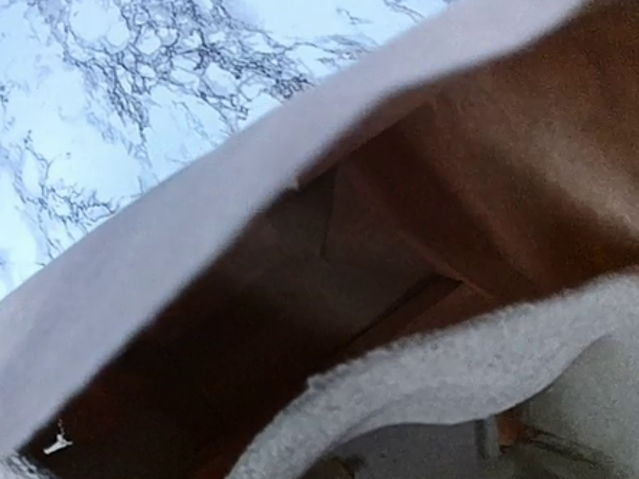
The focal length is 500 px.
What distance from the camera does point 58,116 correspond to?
16.66 inches

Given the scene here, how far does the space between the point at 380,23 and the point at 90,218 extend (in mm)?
300

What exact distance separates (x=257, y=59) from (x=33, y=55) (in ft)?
0.854

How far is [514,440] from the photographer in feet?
0.366

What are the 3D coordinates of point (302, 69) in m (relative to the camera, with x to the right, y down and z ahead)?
(-0.012, -0.141, 0.400)

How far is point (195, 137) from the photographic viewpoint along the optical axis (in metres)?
0.395

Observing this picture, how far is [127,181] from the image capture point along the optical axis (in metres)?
0.393

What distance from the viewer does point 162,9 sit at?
44.0 cm

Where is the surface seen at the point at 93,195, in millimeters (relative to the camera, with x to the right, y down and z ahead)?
(-192, -39, 394)

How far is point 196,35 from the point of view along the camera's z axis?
1.391 feet

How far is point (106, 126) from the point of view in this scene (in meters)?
0.411

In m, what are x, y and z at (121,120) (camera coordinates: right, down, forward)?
(-0.173, -0.108, 0.410)

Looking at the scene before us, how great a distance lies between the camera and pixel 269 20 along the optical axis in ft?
1.371

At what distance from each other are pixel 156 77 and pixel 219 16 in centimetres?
8.3

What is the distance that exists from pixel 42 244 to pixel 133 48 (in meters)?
0.204

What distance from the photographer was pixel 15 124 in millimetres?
429

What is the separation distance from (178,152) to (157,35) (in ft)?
0.440
